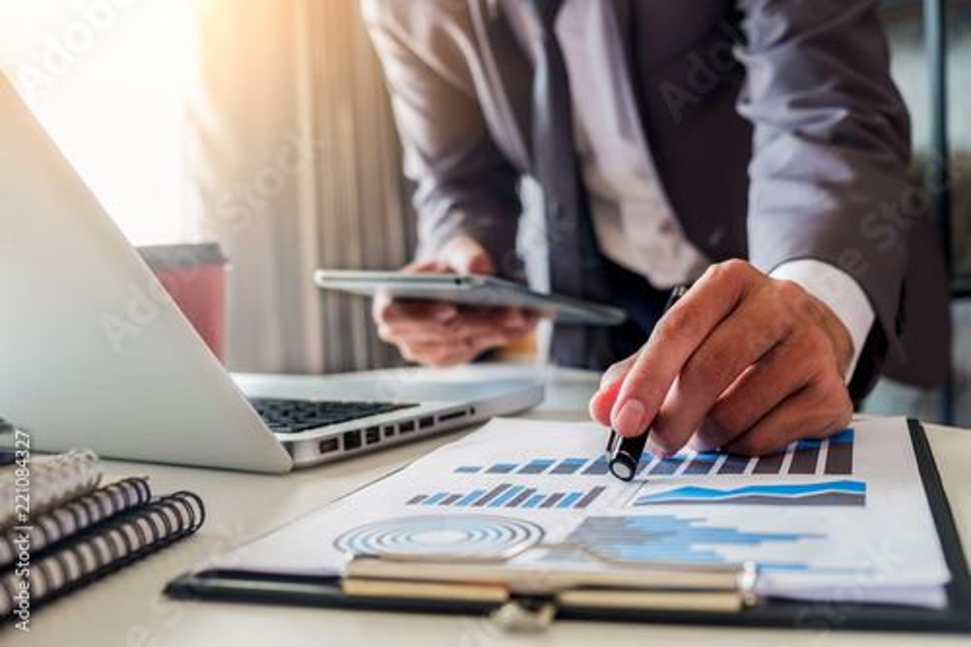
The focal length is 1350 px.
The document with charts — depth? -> 18.6 inches
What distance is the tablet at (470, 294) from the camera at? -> 31.1 inches
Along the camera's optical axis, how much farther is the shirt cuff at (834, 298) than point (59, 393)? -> 3.9 inches
